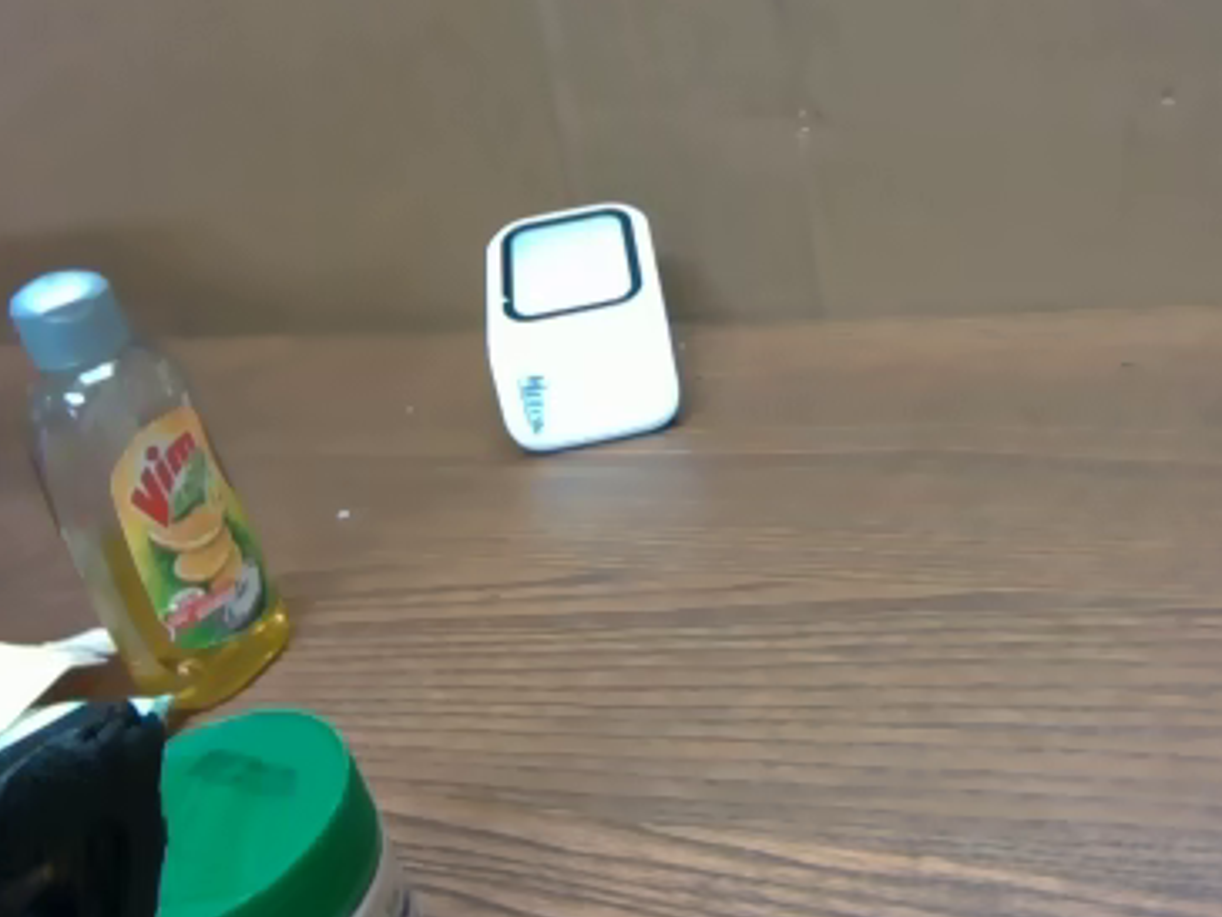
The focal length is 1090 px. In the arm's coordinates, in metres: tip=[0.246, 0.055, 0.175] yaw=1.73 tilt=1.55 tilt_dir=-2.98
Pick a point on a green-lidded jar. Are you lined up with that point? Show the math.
Green-lidded jar: at (287, 898)
Going straight down, the gripper lands: below the picture
Offset right in the picture ≈ -0.112 m
Offset up in the picture ≈ 0.084 m
Picture right, in the arm's axes = (cos(yaw), sin(yaw)) = (cos(1.73), sin(1.73)) = (-0.159, 0.987)
Picture up, in the arm's axes = (-sin(yaw), cos(yaw)) = (-0.987, -0.159)
Move = offset right · picture right + offset up · picture up = -0.112 · (-0.159, 0.987) + 0.084 · (-0.987, -0.159) = (-0.065, -0.124) m
New position = tip + move = (0.246, 0.055) + (-0.065, -0.124) = (0.181, -0.069) m
Distance to move = √((-0.065)² + (-0.124)²) = 0.140 m
Lined up (within 0.02 m)? 0.140 ≥ 0.02, so no
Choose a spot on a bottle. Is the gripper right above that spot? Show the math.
Bottle: at (135, 485)
Going straight down, the gripper lands: below the picture
Offset right in the picture ≈ -0.227 m
Offset up in the picture ≈ 0.247 m
Picture right, in the arm's axes = (cos(yaw), sin(yaw)) = (cos(1.73), sin(1.73)) = (-0.159, 0.987)
Picture up, in the arm's axes = (-sin(yaw), cos(yaw)) = (-0.987, -0.159)
Move = offset right · picture right + offset up · picture up = -0.227 · (-0.159, 0.987) + 0.247 · (-0.987, -0.159) = (-0.208, -0.263) m
New position = tip + move = (0.246, 0.055) + (-0.208, -0.263) = (0.038, -0.208) m
Distance to move = √((-0.208)² + (-0.263)²) = 0.335 m
Lined up (within 0.02 m)? 0.335 ≥ 0.02, so no
